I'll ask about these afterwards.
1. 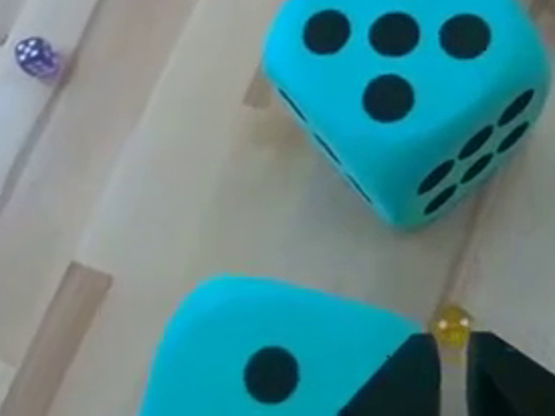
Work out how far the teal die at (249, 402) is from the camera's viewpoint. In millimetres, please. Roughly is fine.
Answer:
~196 millimetres
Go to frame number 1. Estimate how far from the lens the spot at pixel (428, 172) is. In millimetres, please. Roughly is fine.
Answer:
~217 millimetres
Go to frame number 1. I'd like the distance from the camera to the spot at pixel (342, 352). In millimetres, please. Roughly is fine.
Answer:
~193 millimetres
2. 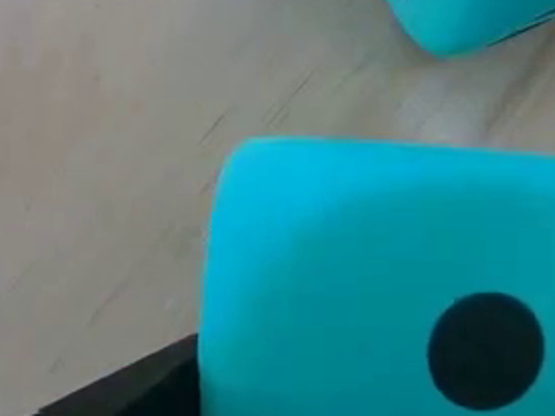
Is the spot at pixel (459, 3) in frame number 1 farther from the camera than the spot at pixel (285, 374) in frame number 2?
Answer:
yes
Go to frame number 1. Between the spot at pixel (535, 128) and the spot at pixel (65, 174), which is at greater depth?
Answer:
the spot at pixel (65, 174)
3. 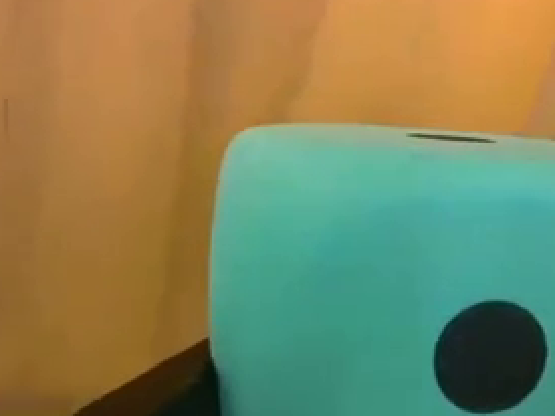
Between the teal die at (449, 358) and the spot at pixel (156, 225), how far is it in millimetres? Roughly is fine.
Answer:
~110 millimetres
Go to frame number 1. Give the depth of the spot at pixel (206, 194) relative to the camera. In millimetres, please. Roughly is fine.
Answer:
~309 millimetres
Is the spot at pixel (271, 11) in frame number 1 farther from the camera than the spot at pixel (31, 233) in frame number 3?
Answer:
yes
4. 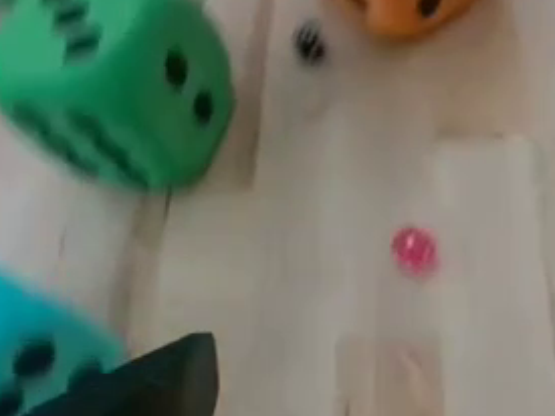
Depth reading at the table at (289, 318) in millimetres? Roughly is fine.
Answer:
~282 millimetres
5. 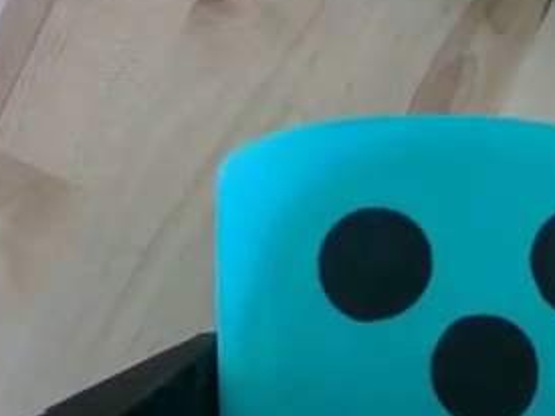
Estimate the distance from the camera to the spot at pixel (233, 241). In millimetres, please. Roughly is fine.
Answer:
~102 millimetres
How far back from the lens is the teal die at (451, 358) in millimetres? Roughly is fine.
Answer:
~95 millimetres
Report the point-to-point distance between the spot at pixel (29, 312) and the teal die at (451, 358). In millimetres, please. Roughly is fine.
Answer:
~131 millimetres
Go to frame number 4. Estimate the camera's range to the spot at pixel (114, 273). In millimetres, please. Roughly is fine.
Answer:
~329 millimetres
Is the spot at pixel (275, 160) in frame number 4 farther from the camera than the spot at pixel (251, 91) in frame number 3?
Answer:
yes
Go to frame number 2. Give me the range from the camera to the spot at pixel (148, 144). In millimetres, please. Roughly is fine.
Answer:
~167 millimetres
